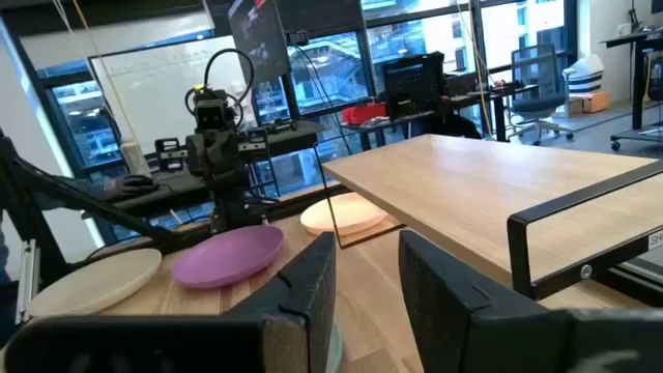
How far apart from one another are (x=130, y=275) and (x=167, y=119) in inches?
107.28

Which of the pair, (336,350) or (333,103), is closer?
(336,350)

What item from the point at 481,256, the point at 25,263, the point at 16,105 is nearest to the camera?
the point at 481,256

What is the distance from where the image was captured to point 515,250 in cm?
16.4

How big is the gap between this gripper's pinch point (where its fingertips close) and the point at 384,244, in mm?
454

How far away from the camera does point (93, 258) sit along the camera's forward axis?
71.0 cm

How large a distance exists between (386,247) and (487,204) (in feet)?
0.973

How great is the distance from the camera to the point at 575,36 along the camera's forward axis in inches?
154.68

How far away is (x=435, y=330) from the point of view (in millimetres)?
76

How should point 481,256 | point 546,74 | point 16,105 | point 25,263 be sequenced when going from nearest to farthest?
point 481,256
point 25,263
point 16,105
point 546,74

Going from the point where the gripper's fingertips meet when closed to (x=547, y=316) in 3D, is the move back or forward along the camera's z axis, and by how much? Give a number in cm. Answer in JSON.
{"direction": "back", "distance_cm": 6.6}

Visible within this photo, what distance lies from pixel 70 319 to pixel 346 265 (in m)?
0.491

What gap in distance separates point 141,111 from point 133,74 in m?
0.316

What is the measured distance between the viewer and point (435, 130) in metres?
2.504

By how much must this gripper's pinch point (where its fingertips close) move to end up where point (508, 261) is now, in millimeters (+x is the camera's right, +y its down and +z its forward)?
(85, 23, 77)

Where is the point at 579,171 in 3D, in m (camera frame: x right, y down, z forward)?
(0.203, -0.013, 0.279)

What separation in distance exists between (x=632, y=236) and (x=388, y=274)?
31.2cm

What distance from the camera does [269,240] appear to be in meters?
0.626

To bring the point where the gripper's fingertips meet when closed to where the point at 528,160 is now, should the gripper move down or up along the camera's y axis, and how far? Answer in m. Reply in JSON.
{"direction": "up", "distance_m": 0.046}

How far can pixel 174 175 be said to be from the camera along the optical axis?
3.604 feet

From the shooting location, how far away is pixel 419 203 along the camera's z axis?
292mm

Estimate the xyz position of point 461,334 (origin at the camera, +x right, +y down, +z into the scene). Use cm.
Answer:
(2.4, 2.8, 6.4)

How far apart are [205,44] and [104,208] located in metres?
2.741

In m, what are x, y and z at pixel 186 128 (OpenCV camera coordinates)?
(-1.374, -0.533, 3.048)

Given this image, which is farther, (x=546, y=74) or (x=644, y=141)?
(x=546, y=74)

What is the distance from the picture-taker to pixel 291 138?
104.4 centimetres

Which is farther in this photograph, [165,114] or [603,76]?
[603,76]
